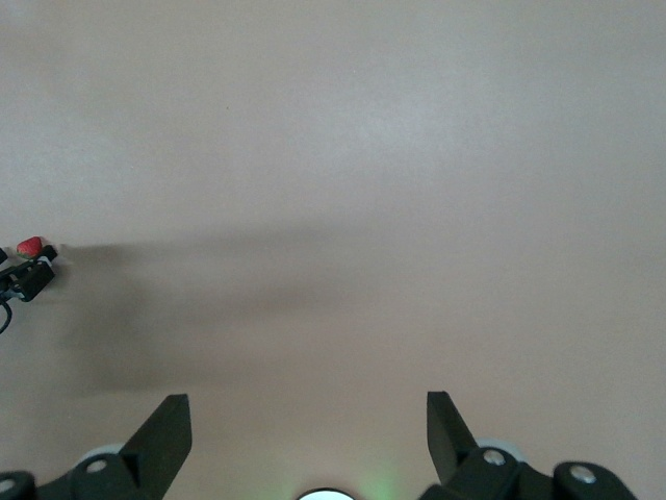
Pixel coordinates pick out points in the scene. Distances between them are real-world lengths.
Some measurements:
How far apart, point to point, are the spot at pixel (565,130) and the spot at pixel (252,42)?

18.9 inches.

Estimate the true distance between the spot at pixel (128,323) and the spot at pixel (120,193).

8.4 inches.

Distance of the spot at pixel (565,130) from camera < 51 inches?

Yes.

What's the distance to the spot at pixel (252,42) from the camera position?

22.6 inches.

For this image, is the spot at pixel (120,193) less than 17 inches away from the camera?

No.

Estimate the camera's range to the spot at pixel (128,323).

26.1 inches.

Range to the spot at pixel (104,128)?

23.6 inches.

